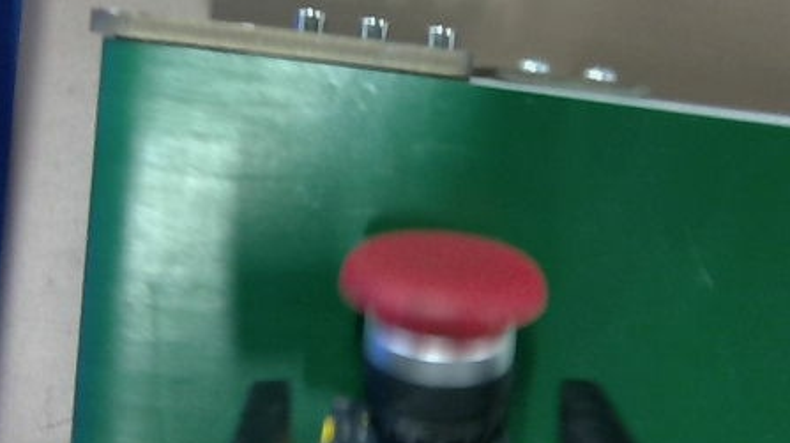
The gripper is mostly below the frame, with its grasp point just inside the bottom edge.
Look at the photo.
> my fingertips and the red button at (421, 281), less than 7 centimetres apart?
yes
